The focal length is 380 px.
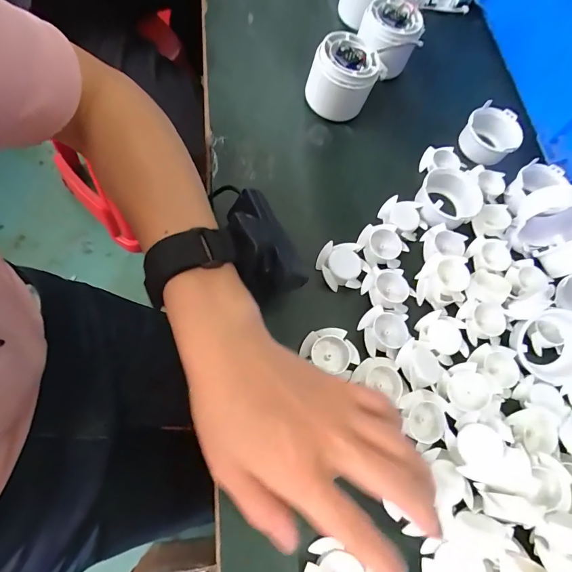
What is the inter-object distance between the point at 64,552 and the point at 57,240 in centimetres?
87.9

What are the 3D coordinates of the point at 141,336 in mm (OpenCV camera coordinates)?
(-173, 60, 451)

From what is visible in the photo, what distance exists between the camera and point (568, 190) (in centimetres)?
30.2

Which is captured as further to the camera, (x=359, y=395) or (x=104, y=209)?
(x=104, y=209)

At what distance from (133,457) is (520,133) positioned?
1.696 feet

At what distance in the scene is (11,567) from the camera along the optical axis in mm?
345

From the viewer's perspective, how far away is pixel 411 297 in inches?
11.78

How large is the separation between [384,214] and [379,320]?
9.7cm

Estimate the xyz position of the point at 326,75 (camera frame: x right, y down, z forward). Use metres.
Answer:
(0.035, -0.182, 0.325)

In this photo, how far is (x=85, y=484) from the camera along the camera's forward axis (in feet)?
1.237

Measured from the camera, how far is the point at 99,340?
0.427m

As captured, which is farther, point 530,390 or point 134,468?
point 134,468

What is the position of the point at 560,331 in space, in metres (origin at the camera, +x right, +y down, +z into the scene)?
(0.219, 0.036, 0.300)

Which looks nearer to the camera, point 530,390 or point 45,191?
point 530,390

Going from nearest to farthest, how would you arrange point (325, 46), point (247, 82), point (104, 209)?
point (325, 46)
point (247, 82)
point (104, 209)

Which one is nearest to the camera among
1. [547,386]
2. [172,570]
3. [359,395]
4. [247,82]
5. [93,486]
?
[359,395]

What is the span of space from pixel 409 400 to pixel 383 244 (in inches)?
5.03

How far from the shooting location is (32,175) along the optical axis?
1.081 meters

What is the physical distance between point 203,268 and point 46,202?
3.581 ft

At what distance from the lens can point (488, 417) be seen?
0.254 meters

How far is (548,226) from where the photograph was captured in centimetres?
33.6

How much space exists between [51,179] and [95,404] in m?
0.947

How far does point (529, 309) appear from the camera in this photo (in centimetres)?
28.9
